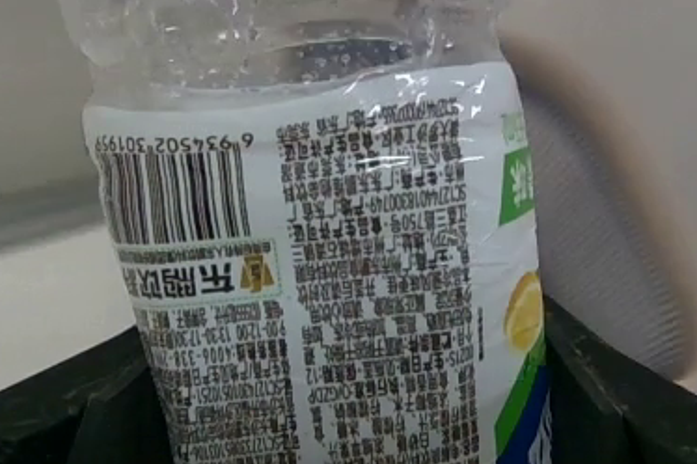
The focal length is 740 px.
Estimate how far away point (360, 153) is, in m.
0.09
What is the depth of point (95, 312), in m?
0.59
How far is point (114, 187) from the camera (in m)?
0.09
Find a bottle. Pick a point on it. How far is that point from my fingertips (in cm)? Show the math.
Where the fingertips would meet: at (374, 305), depth ≈ 14.9 cm
Bottle: at (312, 271), depth ≈ 8.9 cm
Forward = object depth - fingertip depth = 8.9 - 14.9 = -6.0 cm
Right of the fingertips ≈ -0.5 cm
Down from the fingertips ≈ -1.1 cm
Distance = √(forward² + right² + down²) = √((-6.0)² + (-0.5)² + (-1.1)²) = 6.1 cm
